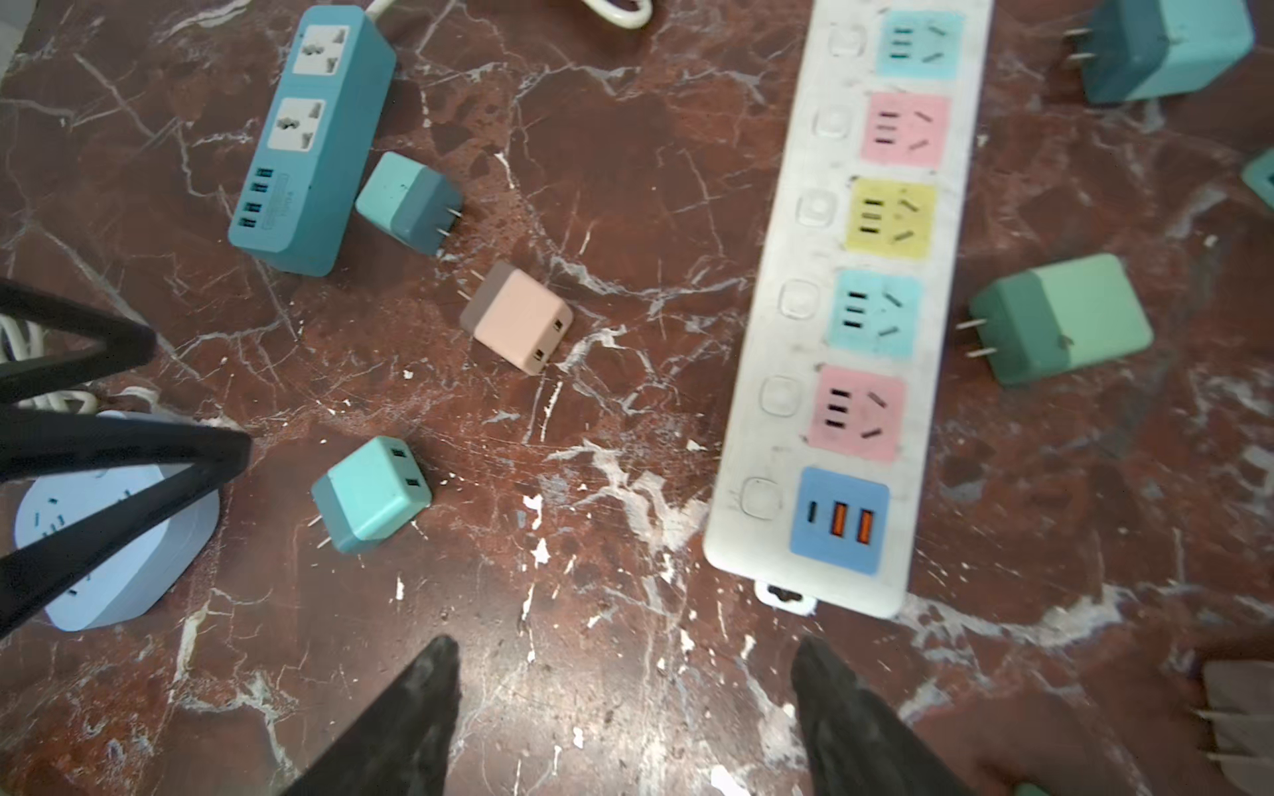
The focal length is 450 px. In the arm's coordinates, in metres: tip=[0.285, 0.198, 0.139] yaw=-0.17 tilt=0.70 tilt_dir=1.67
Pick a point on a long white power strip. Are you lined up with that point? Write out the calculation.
Long white power strip: pixel (816, 499)
Spot straight below the gripper: (674, 567)
Gap right in the picture ≈ 0.063 m
Gap up in the picture ≈ 0.030 m
Picture right, in the arm's axes = (cos(yaw), sin(yaw)) = (cos(-0.17), sin(-0.17)) = (0.986, -0.169)
Picture up, in the arm's axes = (-sin(yaw), cos(yaw)) = (0.169, 0.986)
Move = gap right × picture right + gap up × picture up = 0.063 × (0.986, -0.169) + 0.030 × (0.169, 0.986) = (0.067, 0.019) m
Target = tip + move = (0.285, 0.198) + (0.067, 0.019) = (0.352, 0.217) m
Distance to move = √(0.067² + 0.019²) = 0.070 m
Lined up (within 0.02 m)? 0.070 ≥ 0.02, so no
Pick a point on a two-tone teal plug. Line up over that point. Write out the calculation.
Two-tone teal plug: pixel (1152, 48)
Spot straight below the gripper: (674, 567)
Gap right in the picture ≈ 0.215 m
Gap up in the picture ≈ 0.210 m
Picture right, in the arm's axes = (cos(yaw), sin(yaw)) = (cos(-0.17), sin(-0.17)) = (0.986, -0.169)
Picture up, in the arm's axes = (-sin(yaw), cos(yaw)) = (0.169, 0.986)
Move = gap right × picture right + gap up × picture up = 0.215 × (0.986, -0.169) + 0.210 × (0.169, 0.986) = (0.247, 0.171) m
Target = tip + move = (0.285, 0.198) + (0.247, 0.171) = (0.532, 0.369) m
Distance to move = √(0.247² + 0.171²) = 0.300 m
Lined up before moving (within 0.02 m)? 0.300 ≥ 0.02, so no
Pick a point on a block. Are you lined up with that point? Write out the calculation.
Block: pixel (1063, 316)
Spot straight below the gripper: (674, 567)
Gap right in the picture ≈ 0.164 m
Gap up in the picture ≈ 0.099 m
Picture right, in the arm's axes = (cos(yaw), sin(yaw)) = (cos(-0.17), sin(-0.17)) = (0.986, -0.169)
Picture up, in the arm's axes = (-sin(yaw), cos(yaw)) = (0.169, 0.986)
Move = gap right × picture right + gap up × picture up = 0.164 × (0.986, -0.169) + 0.099 × (0.169, 0.986) = (0.178, 0.070) m
Target = tip + move = (0.285, 0.198) + (0.178, 0.070) = (0.463, 0.268) m
Distance to move = √(0.178² + 0.070²) = 0.191 m
Lined up (within 0.02 m)? 0.191 ≥ 0.02, so no
